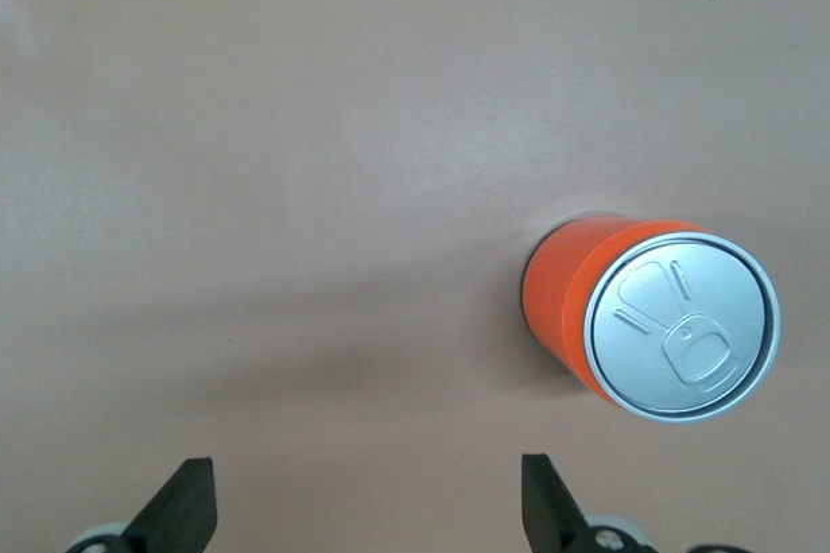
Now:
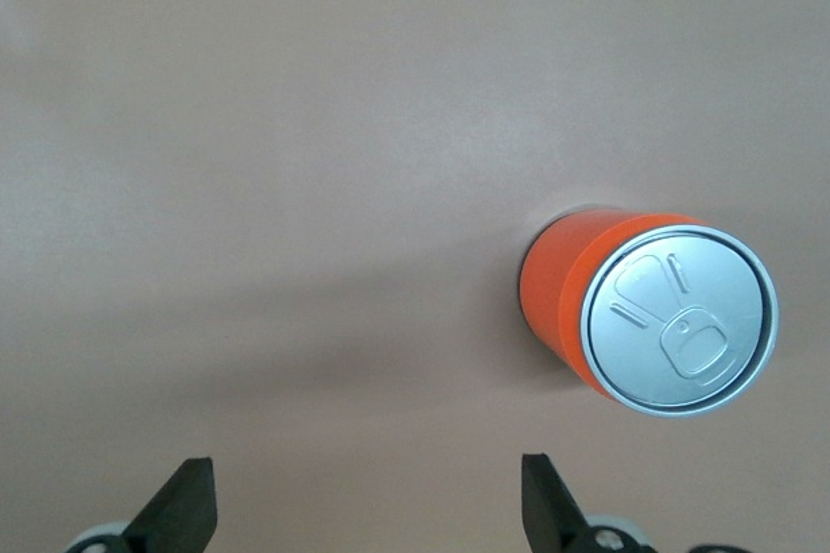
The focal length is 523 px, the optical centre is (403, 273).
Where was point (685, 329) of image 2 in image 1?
[687, 336]
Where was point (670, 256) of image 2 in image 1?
[673, 263]
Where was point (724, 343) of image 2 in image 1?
[726, 350]
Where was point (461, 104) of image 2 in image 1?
[465, 111]
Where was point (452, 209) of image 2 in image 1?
[455, 215]
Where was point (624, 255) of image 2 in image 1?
[628, 262]
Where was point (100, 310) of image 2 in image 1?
[104, 313]
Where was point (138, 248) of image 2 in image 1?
[143, 251]
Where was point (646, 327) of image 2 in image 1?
[648, 333]
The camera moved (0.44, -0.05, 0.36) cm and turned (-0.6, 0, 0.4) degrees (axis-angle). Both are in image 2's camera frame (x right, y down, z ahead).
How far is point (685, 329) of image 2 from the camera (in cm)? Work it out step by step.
Same point in image 1: (687, 336)
Lens distortion: small
Corrected for the turn = (687, 336) rotated by (0.6, 0, -0.4) degrees = (687, 328)
Shift in x = 687 - 685 = 2 px, too small to triangulate
Depth by eye ≈ 43.6 cm
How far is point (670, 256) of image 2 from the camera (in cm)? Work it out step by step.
Same point in image 1: (673, 263)
Lens distortion: small
Corrected for the turn = (673, 263) rotated by (0.6, 0, -0.4) degrees = (673, 256)
Shift in x = 673 - 670 = 3 px, too small to triangulate
Depth by eye ≈ 42.8 cm
